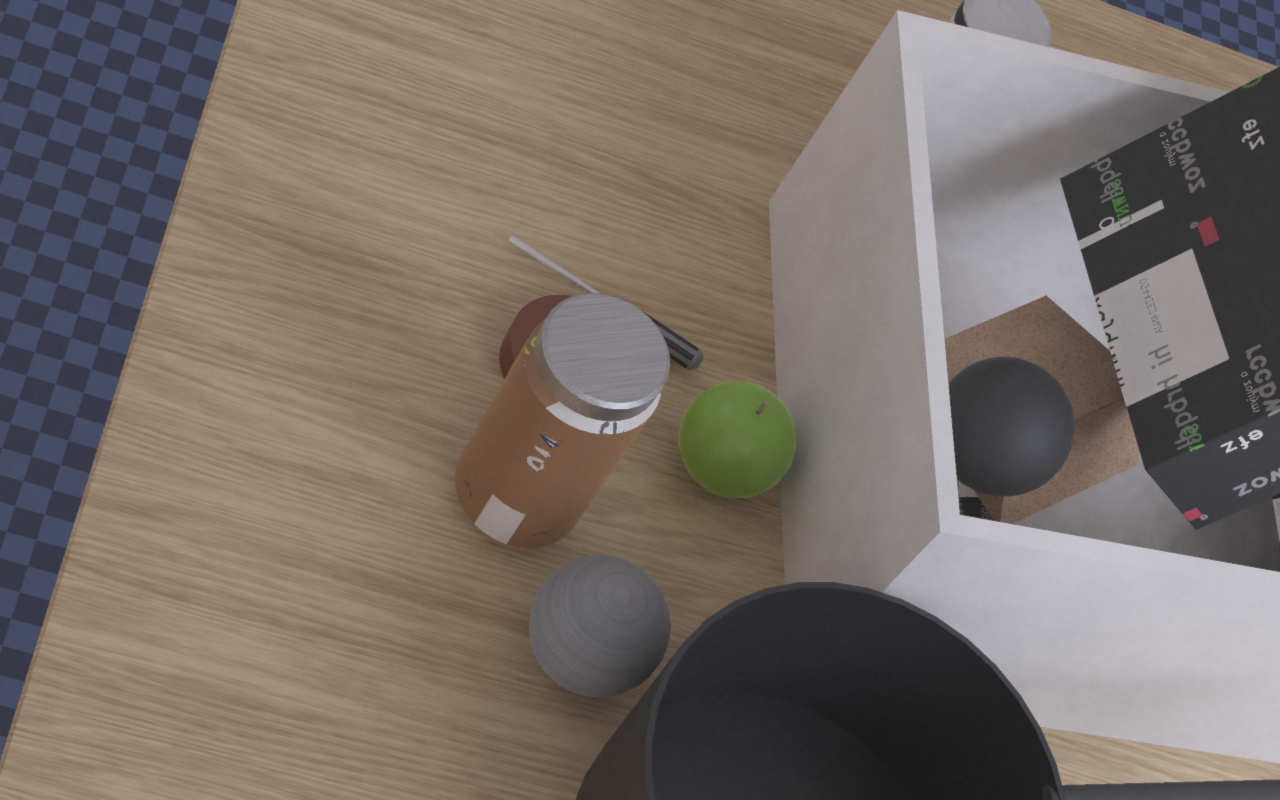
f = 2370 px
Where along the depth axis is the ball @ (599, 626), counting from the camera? Roughly 3.5 ft from the viewpoint.
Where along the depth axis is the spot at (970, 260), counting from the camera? Roughly 4.4 ft from the viewpoint.
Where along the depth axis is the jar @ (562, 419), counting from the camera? Roughly 3.5 ft from the viewpoint.
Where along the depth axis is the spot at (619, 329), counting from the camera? Roughly 3.5 ft from the viewpoint.
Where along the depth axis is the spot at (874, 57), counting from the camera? Roughly 4.0 ft from the viewpoint.
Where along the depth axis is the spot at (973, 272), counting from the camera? Roughly 4.4 ft from the viewpoint.
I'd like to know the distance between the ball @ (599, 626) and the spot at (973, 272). Somewhere around 1.3 ft.
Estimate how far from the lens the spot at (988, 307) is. 4.4 ft from the camera.
